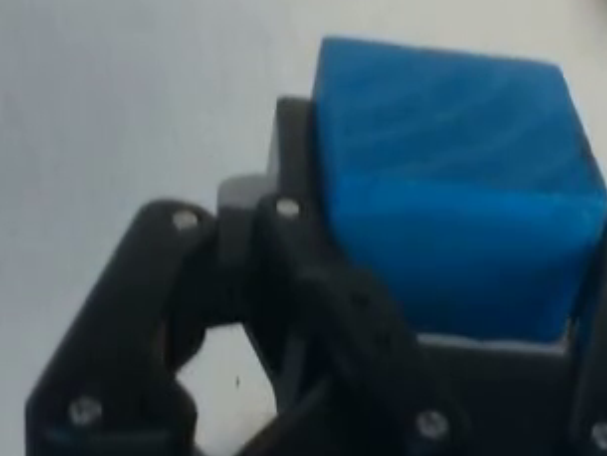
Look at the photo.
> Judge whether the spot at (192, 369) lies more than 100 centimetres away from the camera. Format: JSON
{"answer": false}
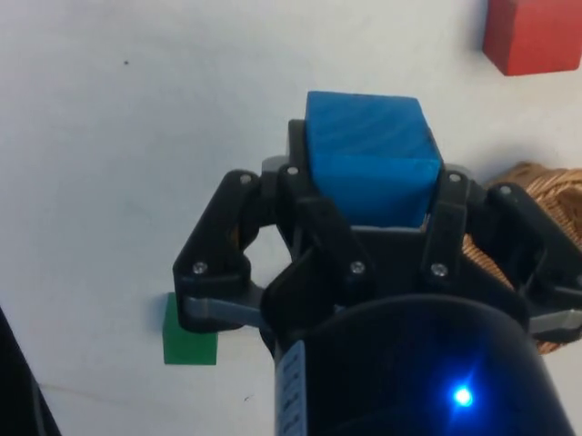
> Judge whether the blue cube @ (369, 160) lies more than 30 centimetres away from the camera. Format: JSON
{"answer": false}
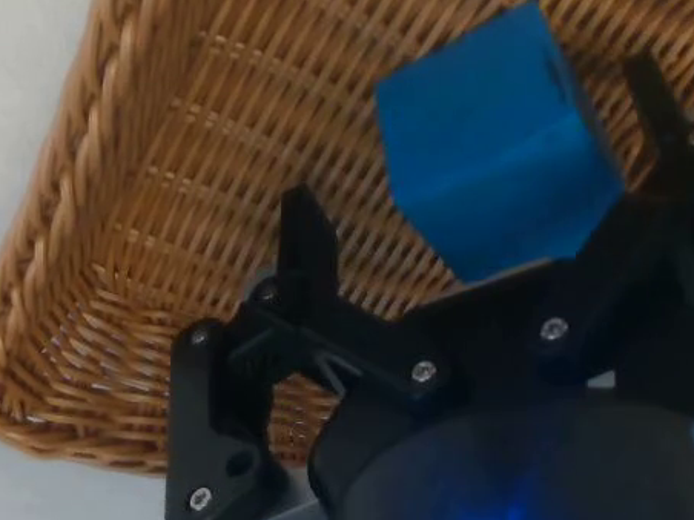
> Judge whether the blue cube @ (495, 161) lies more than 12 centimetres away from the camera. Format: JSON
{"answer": true}
